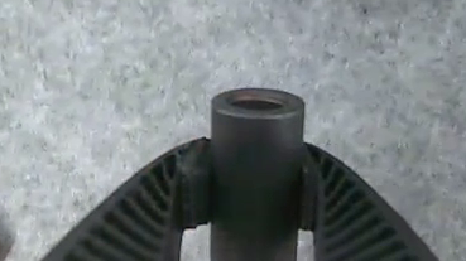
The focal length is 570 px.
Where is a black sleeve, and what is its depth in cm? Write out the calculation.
Position in the image: (255, 209)
Opposite edges: (214, 184), (303, 184)
Size in the image = 303 − 214 = 89 px
True size ≈ 1.9 cm
Distance from the camera = focal length × true size ÷ size in the image = 570 × 1.9 ÷ 89 = 12.2 cm
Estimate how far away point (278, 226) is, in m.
0.12
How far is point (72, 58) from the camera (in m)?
0.22
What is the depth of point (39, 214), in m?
0.22
